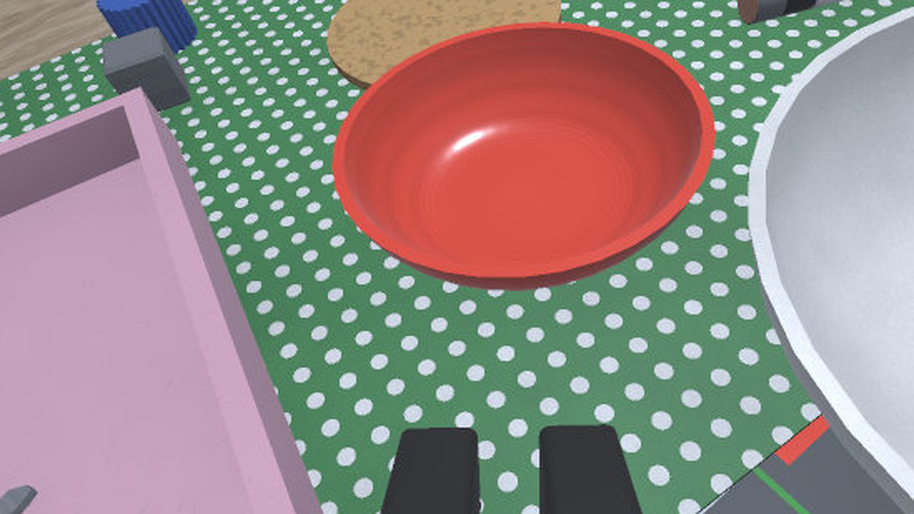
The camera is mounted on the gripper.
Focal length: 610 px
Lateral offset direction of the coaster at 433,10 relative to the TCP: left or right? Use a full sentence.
The side of the gripper that the coaster at 433,10 is on is the left.

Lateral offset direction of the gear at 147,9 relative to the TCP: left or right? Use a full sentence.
The side of the gripper that the gear at 147,9 is on is the left.

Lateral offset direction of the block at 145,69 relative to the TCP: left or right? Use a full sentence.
The side of the gripper that the block at 145,69 is on is the left.

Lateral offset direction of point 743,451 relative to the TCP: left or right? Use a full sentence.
The side of the gripper that point 743,451 is on is the right.

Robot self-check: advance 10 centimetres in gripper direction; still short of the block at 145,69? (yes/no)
yes

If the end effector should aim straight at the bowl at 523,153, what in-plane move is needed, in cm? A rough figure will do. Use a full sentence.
Along its own axes, the gripper should go toward the bowl at 523,153 by 1 centimetre to the right and 5 centimetres up.

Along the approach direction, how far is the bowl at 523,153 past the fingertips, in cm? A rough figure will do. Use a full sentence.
Measured along the approach axis, the fingertips are short of the bowl at 523,153 by 9 centimetres.

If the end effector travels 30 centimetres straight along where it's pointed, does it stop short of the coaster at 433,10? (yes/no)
no

